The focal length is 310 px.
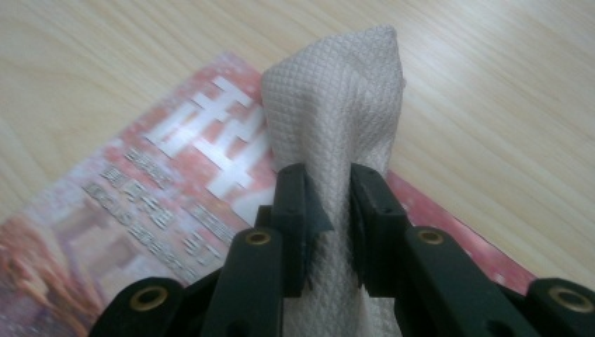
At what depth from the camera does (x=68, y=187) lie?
10.6 cm

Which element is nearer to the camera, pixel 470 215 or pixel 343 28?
pixel 470 215

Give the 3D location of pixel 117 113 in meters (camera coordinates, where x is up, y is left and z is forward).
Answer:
(0.023, 0.075, 0.127)

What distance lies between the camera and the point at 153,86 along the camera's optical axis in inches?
5.31

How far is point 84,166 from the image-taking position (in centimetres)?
11.0

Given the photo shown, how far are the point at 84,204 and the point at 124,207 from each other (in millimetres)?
13

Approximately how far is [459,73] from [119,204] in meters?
0.175

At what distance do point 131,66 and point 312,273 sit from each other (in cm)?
12.3

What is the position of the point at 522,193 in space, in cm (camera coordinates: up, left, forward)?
(-1.2, -10.6, 14.2)

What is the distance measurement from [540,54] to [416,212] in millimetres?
142

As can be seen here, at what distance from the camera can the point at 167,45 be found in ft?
0.474

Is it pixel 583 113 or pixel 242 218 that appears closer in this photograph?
pixel 242 218

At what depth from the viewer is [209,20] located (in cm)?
15.4

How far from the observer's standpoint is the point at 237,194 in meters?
0.113

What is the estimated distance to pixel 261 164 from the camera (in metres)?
0.118

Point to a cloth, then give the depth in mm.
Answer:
(337, 111), 85 mm

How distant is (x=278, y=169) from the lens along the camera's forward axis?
11.6 cm

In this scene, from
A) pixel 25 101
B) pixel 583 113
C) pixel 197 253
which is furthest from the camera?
pixel 583 113
